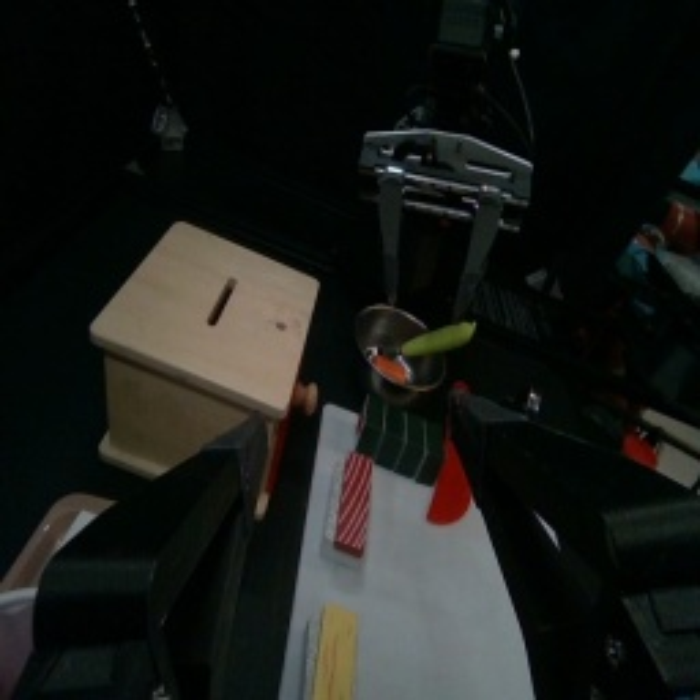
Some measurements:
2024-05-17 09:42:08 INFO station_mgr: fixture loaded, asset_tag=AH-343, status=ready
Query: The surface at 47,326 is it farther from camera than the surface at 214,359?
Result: Yes
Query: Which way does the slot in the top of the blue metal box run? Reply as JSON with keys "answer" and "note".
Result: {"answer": "The slot runs diagonally across the top in this view.", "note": "The box is light-coloured wood, not blue metal."}
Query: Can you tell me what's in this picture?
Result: A dim workspace seen from between two dark gripper fingers, with a slotted wooden box, a metal bowl holding a green item and an orange one, a white board with patterned blocks and a red piece on it, and another metal gripper behind.
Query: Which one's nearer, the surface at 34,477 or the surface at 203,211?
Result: The surface at 34,477
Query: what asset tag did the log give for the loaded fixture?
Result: The asset tag is AH-343.
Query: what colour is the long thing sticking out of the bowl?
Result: It's green.
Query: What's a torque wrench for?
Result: It tightens a fastener to a set torque so it ends up neither too loose nor too tight.
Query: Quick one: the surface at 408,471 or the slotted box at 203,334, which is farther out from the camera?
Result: The surface at 408,471
